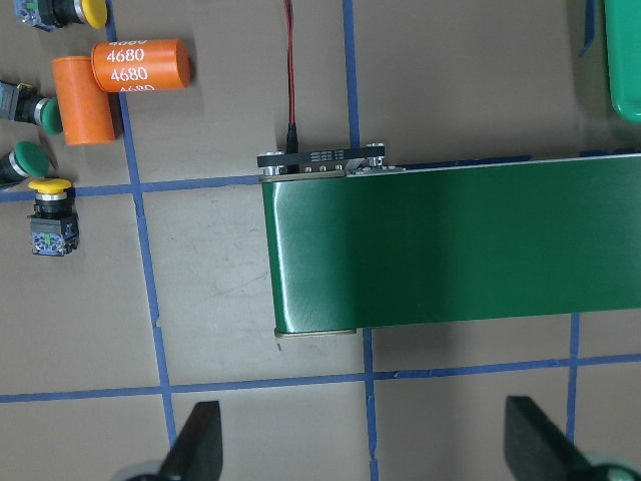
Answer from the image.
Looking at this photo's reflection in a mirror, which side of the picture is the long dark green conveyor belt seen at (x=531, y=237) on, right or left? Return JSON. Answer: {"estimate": "left"}
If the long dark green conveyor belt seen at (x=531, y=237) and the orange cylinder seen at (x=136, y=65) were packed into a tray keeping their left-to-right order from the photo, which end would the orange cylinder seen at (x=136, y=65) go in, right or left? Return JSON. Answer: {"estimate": "left"}
